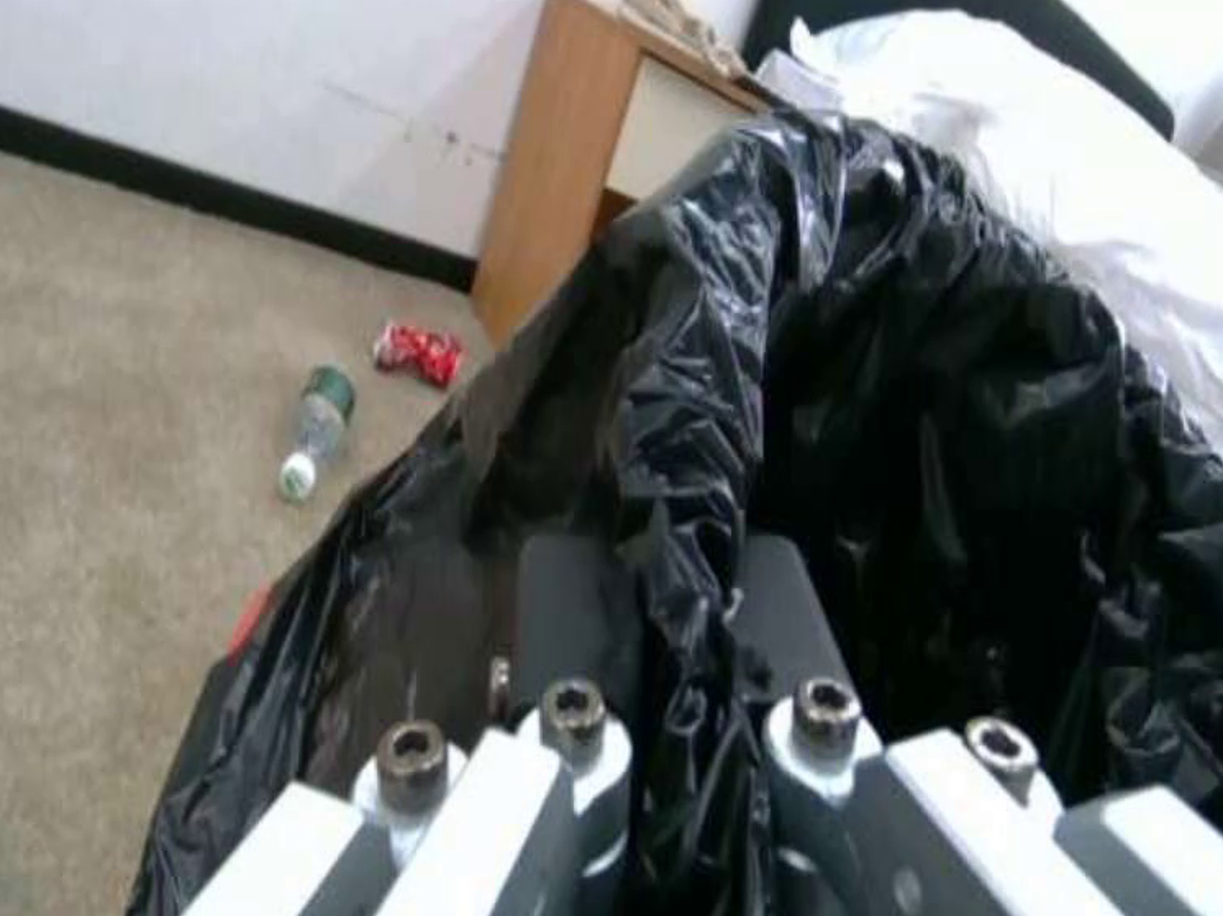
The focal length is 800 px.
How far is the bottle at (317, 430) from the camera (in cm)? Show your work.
Physical size ≈ 14.6 cm
Edges: (294, 500), (338, 369)
Size in the image = √((338 − 294)² + (500 − 369)²) = 138 px
Distance = focal length × physical size ÷ size in the image = 800 × 14.6 ÷ 138 = 84.6 cm
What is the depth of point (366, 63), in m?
1.28
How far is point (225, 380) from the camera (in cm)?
96.1
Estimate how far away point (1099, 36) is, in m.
1.96
